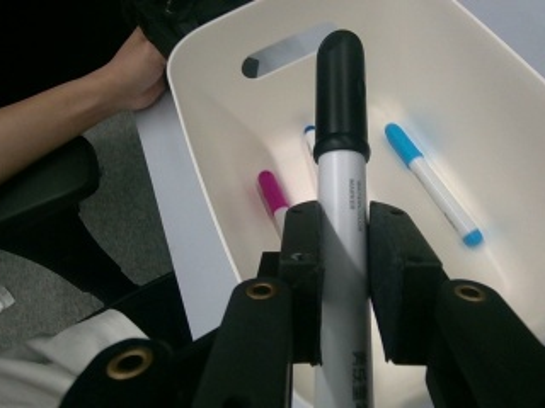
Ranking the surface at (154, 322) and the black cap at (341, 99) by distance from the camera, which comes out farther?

The surface at (154, 322).

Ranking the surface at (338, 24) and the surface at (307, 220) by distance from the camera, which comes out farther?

The surface at (338, 24).

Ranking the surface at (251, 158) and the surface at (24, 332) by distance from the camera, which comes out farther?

The surface at (24, 332).

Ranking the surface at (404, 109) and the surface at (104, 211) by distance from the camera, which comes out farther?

The surface at (104, 211).

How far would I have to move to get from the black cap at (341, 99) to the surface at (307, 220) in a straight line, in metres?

My estimate is 0.044 m.

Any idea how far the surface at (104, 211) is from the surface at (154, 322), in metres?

Best guess: 0.957 m.

